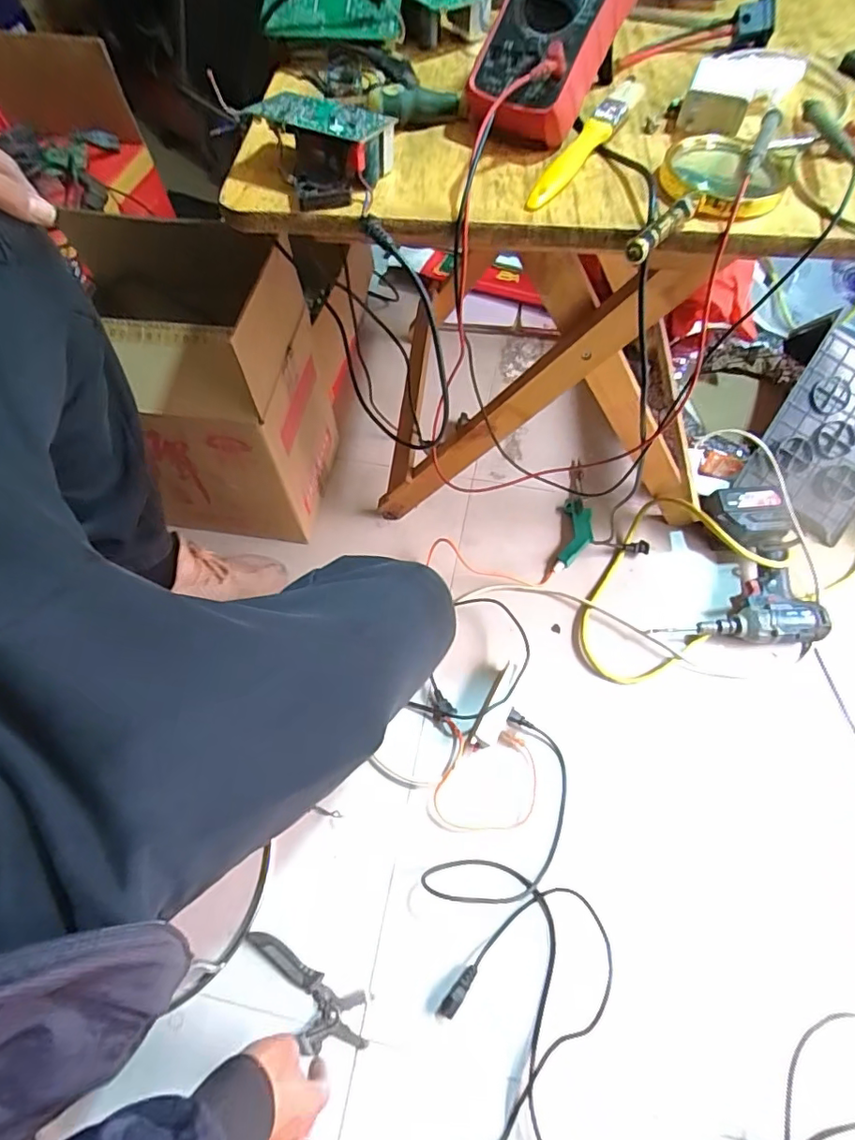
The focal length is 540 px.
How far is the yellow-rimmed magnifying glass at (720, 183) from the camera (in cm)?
40.5
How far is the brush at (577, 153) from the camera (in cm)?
42.5
